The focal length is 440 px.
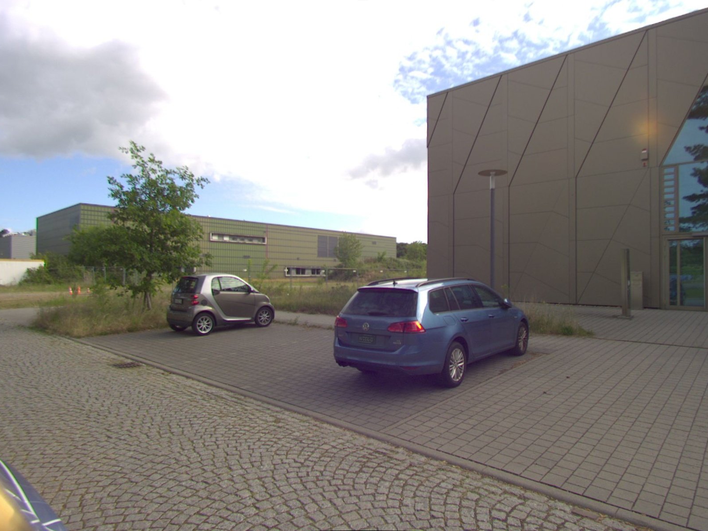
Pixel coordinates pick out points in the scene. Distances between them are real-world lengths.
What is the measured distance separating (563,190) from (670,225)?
12.6 feet

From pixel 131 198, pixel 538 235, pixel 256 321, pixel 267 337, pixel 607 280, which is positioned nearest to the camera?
pixel 267 337

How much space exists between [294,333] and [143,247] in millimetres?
6993

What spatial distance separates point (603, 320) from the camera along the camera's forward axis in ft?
41.2

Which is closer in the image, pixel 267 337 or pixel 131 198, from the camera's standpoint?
pixel 267 337

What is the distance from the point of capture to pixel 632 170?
1575 centimetres

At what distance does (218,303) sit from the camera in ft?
38.5

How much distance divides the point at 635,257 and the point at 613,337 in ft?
24.6

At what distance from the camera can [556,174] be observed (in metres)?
17.6

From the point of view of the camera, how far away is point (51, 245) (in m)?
67.4

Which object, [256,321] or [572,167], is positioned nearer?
[256,321]

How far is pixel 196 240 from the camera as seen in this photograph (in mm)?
14884

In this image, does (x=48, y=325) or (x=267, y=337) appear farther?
(x=48, y=325)

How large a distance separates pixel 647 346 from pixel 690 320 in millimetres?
5248

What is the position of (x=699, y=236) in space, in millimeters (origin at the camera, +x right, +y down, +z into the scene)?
(11478, -940, 14373)

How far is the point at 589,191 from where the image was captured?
16.7 m

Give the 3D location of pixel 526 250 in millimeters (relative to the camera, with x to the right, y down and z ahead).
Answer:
(7236, -611, 18344)

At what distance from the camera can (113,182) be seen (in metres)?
14.0

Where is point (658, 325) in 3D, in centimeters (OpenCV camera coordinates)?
(803, 153, 1142)

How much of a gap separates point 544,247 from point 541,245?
11cm

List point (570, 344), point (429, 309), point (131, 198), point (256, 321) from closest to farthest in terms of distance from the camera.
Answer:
point (429, 309) < point (570, 344) < point (256, 321) < point (131, 198)

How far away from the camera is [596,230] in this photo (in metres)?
16.5

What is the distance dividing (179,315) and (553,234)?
14.1m
